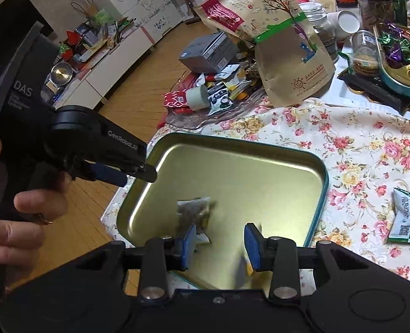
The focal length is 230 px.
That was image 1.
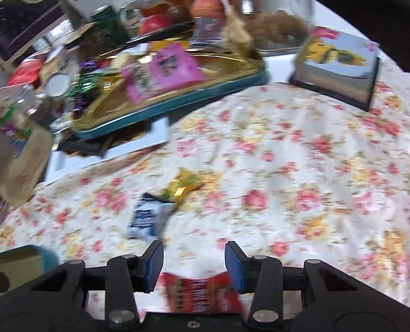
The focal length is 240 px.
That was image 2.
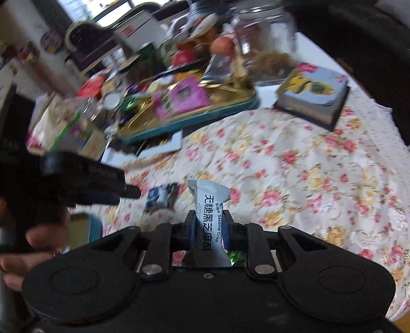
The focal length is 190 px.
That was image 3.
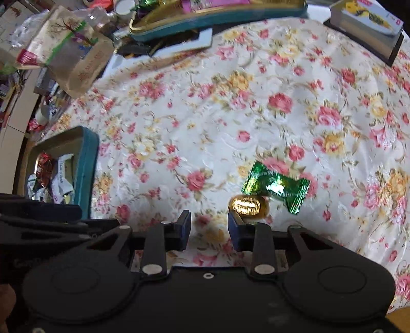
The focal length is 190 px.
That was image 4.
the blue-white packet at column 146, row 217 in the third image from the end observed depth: 10.0 inches
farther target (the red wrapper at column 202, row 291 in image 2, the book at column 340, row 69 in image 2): the book
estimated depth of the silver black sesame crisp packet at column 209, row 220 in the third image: 4.8 inches
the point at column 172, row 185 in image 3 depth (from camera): 12.5 inches
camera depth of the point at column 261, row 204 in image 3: 10.3 inches
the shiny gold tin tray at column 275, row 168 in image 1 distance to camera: 12.4 inches
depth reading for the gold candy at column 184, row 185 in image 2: 11.0 inches
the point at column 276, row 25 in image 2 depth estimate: 13.7 inches
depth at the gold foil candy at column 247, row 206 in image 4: 6.8 inches
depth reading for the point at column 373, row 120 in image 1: 10.1 inches
